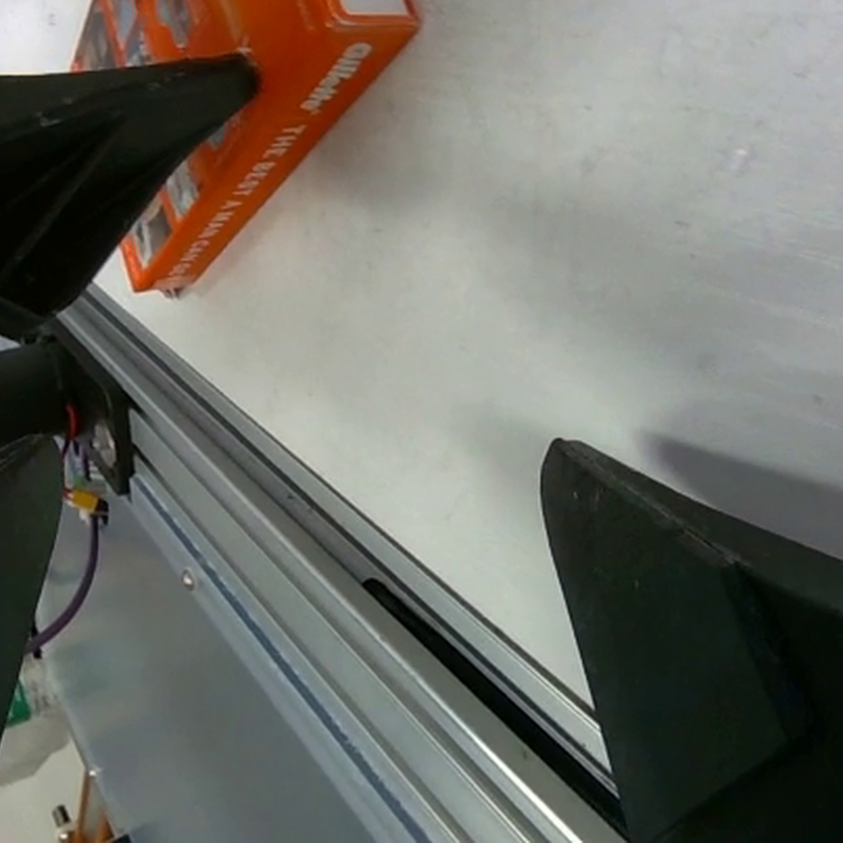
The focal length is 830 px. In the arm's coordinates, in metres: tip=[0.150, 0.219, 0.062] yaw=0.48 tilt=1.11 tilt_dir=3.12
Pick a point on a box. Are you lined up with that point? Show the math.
Box: pixel (266, 9)
Going straight down, the gripper lands at: (529, 372)
Offset right in the image ≈ -0.070 m
Offset up in the image ≈ 0.070 m
Image right, in the arm's axes = (cos(yaw), sin(yaw)) = (cos(0.48), sin(0.48)) = (0.887, 0.462)
Image up, in the arm's axes = (-sin(yaw), cos(yaw)) = (-0.462, 0.887)
Move = offset right · image right + offset up · image up = -0.070 · (0.887, 0.462) + 0.070 · (-0.462, 0.887) = (-0.094, 0.030) m
Target = tip + move = (0.150, 0.219) + (-0.094, 0.030) = (0.056, 0.249) m
Distance to move = √((-0.094)² + 0.030²) = 0.099 m
Lined up (within 0.02 m)? 0.099 ≥ 0.02, so no
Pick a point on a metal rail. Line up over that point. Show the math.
Metal rail: pixel (328, 531)
Going straight down, the gripper lands at: (529, 372)
Offset right in the image ≈ -0.107 m
Offset up in the image ≈ -0.118 m
Image right, in the arm's axes = (cos(yaw), sin(yaw)) = (cos(0.48), sin(0.48)) = (0.887, 0.462)
Image up, in the arm's axes = (-sin(yaw), cos(yaw)) = (-0.462, 0.887)
Move = offset right · image right + offset up · image up = -0.107 · (0.887, 0.462) + (-0.118) · (-0.462, 0.887) = (-0.040, -0.154) m
Target = tip + move = (0.150, 0.219) + (-0.040, -0.154) = (0.110, 0.065) m
Distance to move = √((-0.040)² + (-0.154)²) = 0.159 m
Lined up before the move (within 0.02 m)? 0.159 ≥ 0.02, so no
